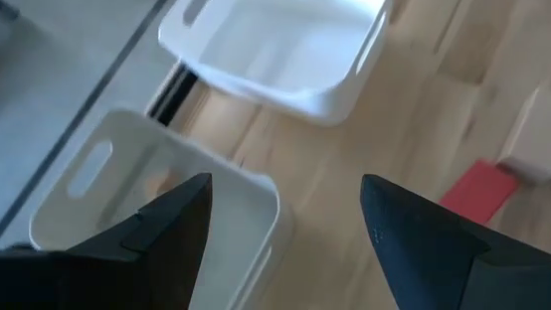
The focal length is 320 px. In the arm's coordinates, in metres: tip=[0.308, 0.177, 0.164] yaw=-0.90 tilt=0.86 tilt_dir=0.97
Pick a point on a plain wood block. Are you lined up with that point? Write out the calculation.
Plain wood block: at (535, 146)
Where the gripper would land if it went straight down: (348, 250)
Offset right in the picture ≈ 0.137 m
Offset up in the picture ≈ 0.058 m
Picture right, in the arm's axes = (cos(yaw), sin(yaw)) = (cos(-0.90), sin(-0.90)) = (0.622, -0.783)
Picture up, in the arm's axes = (-sin(yaw), cos(yaw)) = (0.783, 0.622)
Move = offset right × picture right + offset up × picture up = 0.137 × (0.622, -0.783) + 0.058 × (0.783, 0.622) = (0.131, -0.071) m
Goal = tip + move = (0.308, 0.177) + (0.131, -0.071) = (0.439, 0.106) m
Distance to move = √(0.131² + (-0.071)²) = 0.149 m
Lined up (within 0.02 m)? 0.149 ≥ 0.02, so no
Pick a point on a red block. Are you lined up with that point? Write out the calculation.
Red block: at (484, 187)
Where the gripper would land if it went straight down: (348, 250)
Offset right in the picture ≈ 0.104 m
Offset up in the picture ≈ 0.038 m
Picture right, in the arm's axes = (cos(yaw), sin(yaw)) = (cos(-0.90), sin(-0.90)) = (0.622, -0.783)
Picture up, in the arm's axes = (-sin(yaw), cos(yaw)) = (0.783, 0.622)
Move = offset right × picture right + offset up × picture up = 0.104 × (0.622, -0.783) + 0.038 × (0.783, 0.622) = (0.094, -0.058) m
Goal = tip + move = (0.308, 0.177) + (0.094, -0.058) = (0.402, 0.119) m
Distance to move = √(0.094² + (-0.058)²) = 0.110 m
Lined up (within 0.02 m)? 0.110 ≥ 0.02, so no
